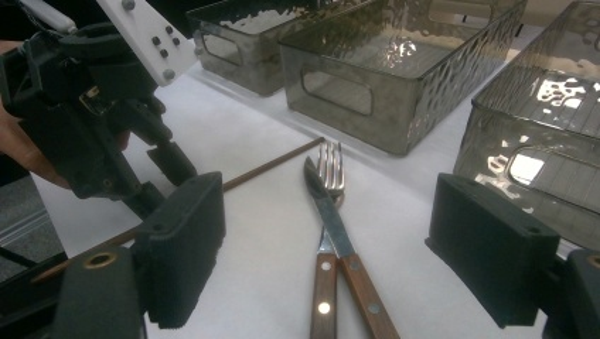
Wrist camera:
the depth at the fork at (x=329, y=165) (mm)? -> 278
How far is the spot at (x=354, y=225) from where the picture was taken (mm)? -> 228
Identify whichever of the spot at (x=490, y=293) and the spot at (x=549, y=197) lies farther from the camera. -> spot at (x=549, y=197)
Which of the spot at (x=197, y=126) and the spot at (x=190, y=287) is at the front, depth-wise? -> spot at (x=190, y=287)
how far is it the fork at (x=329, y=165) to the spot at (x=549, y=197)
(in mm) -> 158
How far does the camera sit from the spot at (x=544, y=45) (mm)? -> 293
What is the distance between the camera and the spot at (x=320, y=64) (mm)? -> 277
